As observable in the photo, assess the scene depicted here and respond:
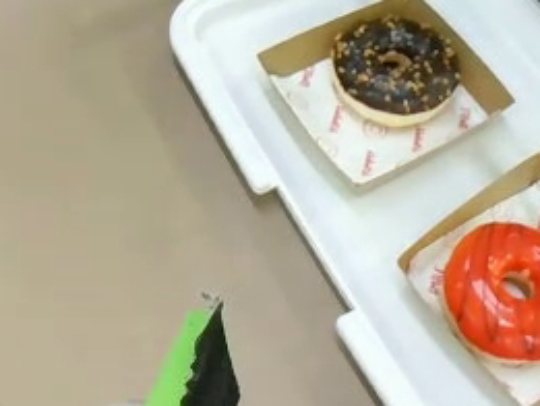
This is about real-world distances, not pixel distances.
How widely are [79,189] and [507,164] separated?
0.994ft

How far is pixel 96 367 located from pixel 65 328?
3.3cm

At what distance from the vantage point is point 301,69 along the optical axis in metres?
0.547

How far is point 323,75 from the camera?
1.781 feet

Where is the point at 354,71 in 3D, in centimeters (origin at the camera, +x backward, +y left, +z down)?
(-52.2, -5.9, -9.3)

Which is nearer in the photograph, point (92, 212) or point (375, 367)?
point (375, 367)

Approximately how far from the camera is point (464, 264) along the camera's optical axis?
441mm

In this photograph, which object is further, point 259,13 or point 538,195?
point 259,13

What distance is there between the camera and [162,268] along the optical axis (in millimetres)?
487

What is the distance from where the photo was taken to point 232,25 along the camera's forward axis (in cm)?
56.5

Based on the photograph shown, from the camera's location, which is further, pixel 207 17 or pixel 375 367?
pixel 207 17

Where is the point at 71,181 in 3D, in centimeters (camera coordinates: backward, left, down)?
(-51.7, 14.0, -1.3)

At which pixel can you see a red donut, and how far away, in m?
[516,286], 0.444 m

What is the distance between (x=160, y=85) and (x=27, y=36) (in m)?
0.127

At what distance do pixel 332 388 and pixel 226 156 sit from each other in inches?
6.98

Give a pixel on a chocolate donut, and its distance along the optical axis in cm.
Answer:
[394,65], 52.5 cm

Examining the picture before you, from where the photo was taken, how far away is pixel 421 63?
525 millimetres

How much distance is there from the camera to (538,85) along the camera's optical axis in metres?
0.548

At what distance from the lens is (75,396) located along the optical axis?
17.59 inches
